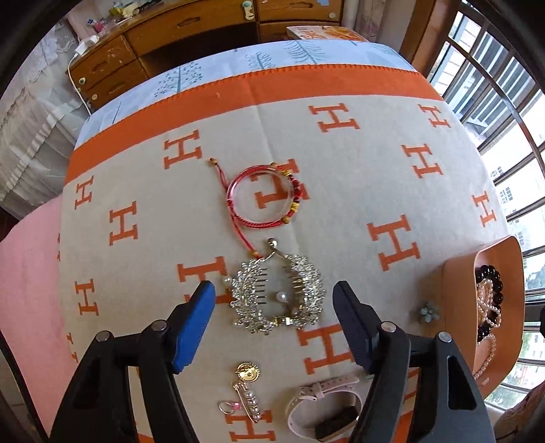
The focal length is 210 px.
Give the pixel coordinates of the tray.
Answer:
(456, 289)

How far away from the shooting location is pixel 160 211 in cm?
18.8

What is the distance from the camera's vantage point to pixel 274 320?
0.520 ft

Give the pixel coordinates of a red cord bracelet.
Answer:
(260,197)

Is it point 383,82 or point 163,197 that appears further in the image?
point 383,82

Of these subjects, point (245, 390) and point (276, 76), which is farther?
point (276, 76)

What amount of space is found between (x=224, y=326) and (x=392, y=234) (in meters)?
0.168

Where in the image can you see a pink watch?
[323,409]

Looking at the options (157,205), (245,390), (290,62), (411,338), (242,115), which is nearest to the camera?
(411,338)

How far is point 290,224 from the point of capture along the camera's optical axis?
17.7 centimetres

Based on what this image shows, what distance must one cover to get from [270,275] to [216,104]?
0.688 ft

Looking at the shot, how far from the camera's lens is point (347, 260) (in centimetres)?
16.6

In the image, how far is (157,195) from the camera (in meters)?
0.193

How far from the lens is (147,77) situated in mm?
610

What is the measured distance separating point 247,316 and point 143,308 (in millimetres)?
105

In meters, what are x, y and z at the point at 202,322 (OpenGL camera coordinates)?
(-0.033, -0.044, -0.090)

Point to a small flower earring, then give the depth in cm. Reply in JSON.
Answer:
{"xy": [430, 310], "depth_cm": 13.8}

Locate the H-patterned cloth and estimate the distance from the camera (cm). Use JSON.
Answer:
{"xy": [357, 170], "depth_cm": 18.5}

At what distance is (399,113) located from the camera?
20.2 centimetres

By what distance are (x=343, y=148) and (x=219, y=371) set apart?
0.793 ft

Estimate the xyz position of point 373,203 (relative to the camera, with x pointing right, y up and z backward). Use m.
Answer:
(0.095, 0.025, -0.176)

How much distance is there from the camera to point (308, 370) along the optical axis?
0.146m

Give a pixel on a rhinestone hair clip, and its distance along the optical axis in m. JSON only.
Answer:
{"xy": [277, 294], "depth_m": 0.163}
